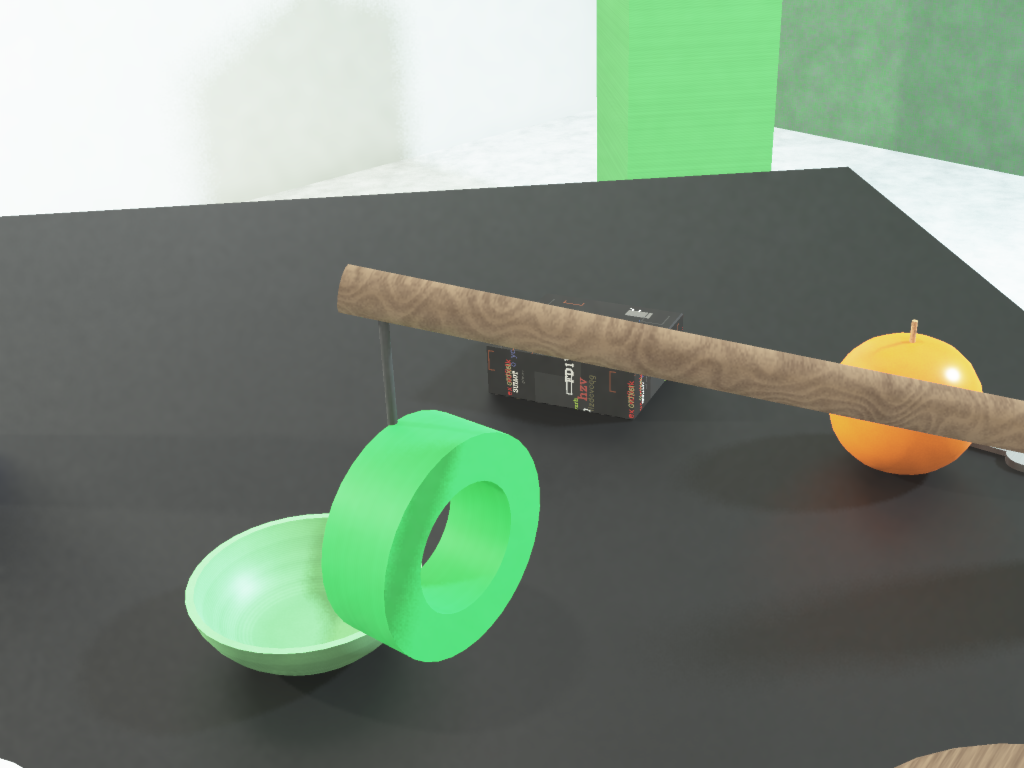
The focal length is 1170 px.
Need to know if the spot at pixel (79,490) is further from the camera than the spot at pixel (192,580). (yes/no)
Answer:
Yes.
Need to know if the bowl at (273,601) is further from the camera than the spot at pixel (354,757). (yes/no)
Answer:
Yes.
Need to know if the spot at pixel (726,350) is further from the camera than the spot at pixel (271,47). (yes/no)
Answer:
No.
